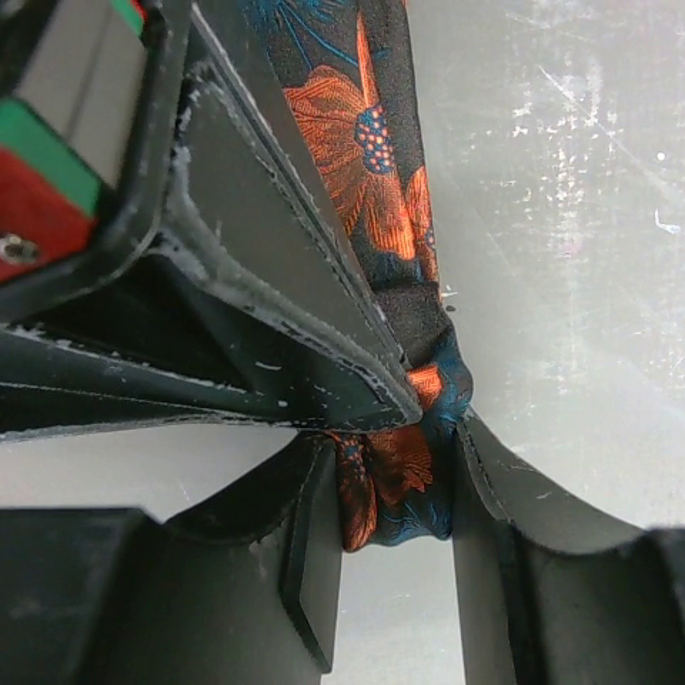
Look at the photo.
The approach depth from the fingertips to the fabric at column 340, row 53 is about 3.5 centimeters.
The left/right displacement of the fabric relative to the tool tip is 1.2 centimeters left.
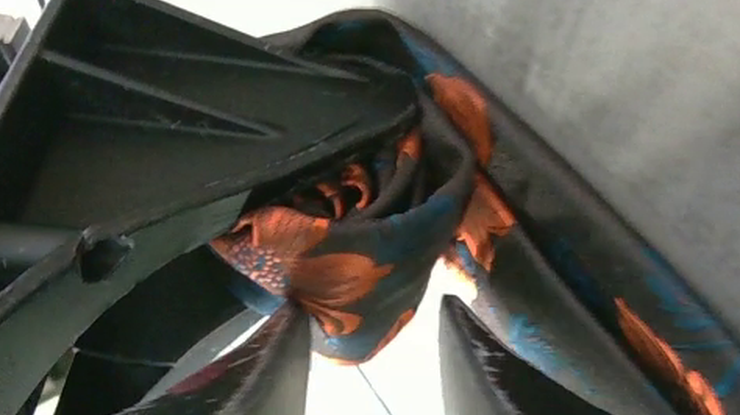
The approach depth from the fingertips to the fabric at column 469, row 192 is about 1.1 centimeters.
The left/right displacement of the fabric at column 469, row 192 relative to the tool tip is 2.1 centimeters right.
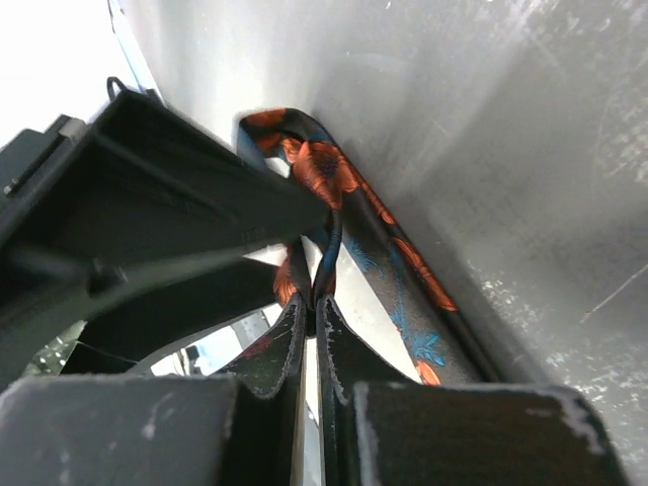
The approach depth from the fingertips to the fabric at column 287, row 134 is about 7.8 centimeters.
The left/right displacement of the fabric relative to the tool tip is 1.3 centimeters left.
